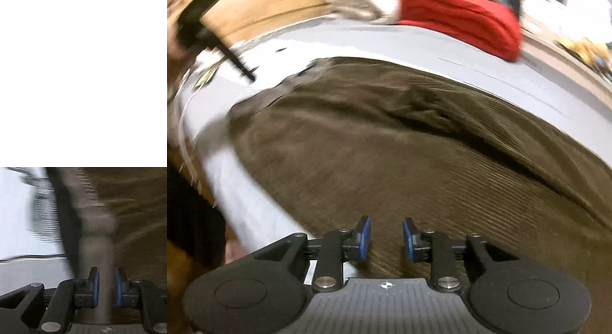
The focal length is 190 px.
### How much is the distance from the waistband at <93, 218> to the spot at pixel <69, 273>? Report lengths in cm. Leave out the unit.
7.7

### In three-dimensional space, how far apart are the spot at pixel <102, 179> and the spot at pixel <70, 176>? Report lengths in cm. Leave out the unit.
4.8

### From this vantage point, how far off is the spot at pixel <70, 176>? Report lengths in cm. Leave out the unit.
27.0

### Say how far the spot at pixel <71, 220> is from the spot at pixel <62, 219>. Report lengths in cm. Leave out the unit.
1.8

### Compute the norm of the vector from the spot at pixel <154, 189> to the spot at pixel <115, 168>. Report lengths in cm. Leave out the unit.
7.1

### Please tell me the depth of the waistband at <93, 218> as seen from the camera. Report lengths in cm. Leave out the unit.
24.2

